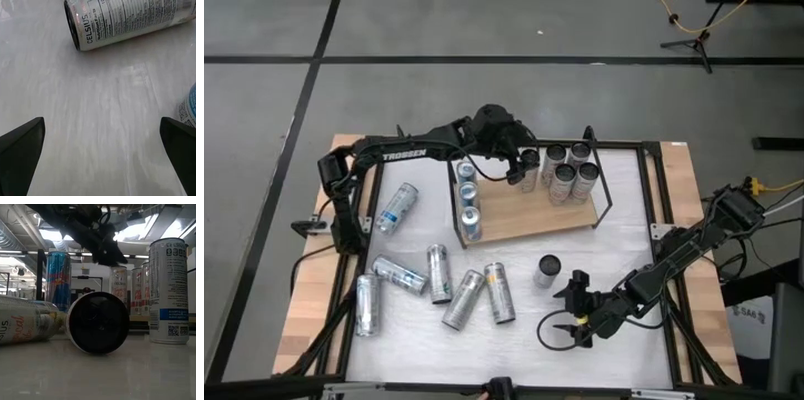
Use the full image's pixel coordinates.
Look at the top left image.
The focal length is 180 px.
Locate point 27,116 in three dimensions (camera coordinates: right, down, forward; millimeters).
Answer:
(-74, 20, 181)

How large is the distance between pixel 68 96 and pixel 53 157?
0.214 ft

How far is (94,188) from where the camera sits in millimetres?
149

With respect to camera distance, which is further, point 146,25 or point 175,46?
point 175,46

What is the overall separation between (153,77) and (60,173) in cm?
13.7

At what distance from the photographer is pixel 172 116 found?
176 mm

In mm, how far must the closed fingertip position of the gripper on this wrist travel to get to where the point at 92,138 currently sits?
63

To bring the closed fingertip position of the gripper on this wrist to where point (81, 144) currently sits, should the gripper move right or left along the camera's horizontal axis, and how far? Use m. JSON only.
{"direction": "left", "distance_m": 0.020}

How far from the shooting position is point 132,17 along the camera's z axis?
177mm

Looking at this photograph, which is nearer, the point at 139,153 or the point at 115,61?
the point at 139,153

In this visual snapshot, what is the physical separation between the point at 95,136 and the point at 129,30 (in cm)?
11.5

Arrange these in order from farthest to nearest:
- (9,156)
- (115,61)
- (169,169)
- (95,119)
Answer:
(115,61) → (95,119) → (169,169) → (9,156)

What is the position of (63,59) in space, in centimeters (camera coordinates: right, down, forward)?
(-4.3, -4.8, 21.4)

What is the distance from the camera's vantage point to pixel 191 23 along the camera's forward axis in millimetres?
234

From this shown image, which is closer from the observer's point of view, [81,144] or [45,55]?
[81,144]

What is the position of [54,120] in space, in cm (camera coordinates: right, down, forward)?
(-4.4, 2.2, 17.8)

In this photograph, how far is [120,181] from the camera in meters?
0.151

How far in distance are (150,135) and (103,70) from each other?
0.087 m

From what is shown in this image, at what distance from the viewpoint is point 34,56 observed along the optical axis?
0.218 m

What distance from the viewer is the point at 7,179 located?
0.206 ft

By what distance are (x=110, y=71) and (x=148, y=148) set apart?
9.1cm

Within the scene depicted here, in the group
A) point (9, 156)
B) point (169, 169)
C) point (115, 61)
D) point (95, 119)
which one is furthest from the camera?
point (115, 61)

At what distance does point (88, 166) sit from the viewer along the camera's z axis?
157 mm

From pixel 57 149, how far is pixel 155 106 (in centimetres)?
10.5

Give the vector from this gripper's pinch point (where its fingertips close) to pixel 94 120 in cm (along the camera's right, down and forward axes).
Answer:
(-0.8, 0.4, 6.7)

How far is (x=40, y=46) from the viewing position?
22.5 cm

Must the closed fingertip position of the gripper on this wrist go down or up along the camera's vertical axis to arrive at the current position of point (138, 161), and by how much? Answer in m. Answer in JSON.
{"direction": "down", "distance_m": 0.038}
